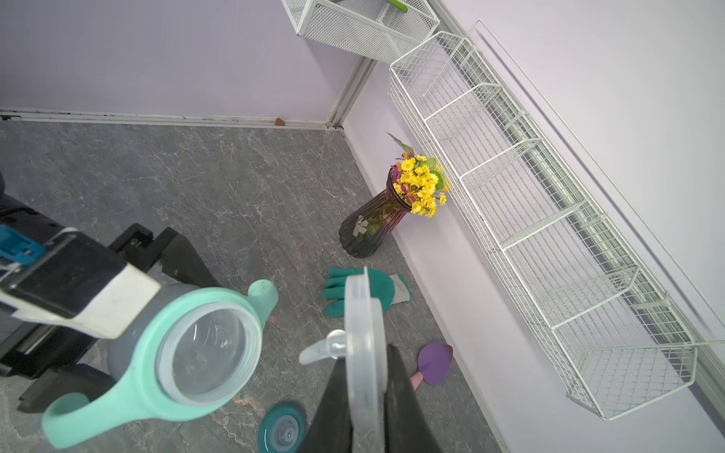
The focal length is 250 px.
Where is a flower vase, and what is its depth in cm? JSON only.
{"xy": [368, 225], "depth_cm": 52.9}
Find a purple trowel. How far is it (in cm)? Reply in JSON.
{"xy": [436, 354], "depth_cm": 58.1}
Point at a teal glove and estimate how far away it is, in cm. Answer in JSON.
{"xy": [383, 288], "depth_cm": 58.2}
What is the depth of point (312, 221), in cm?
58.4
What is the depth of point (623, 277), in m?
0.385
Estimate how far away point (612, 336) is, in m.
0.413
